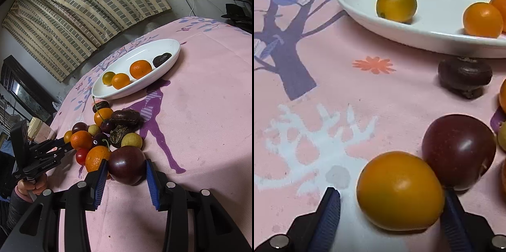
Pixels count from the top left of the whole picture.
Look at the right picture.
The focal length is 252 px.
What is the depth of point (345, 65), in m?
0.196
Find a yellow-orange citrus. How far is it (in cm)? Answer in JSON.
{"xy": [400, 208], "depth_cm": 10.0}
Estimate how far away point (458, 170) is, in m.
0.113
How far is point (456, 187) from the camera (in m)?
0.118
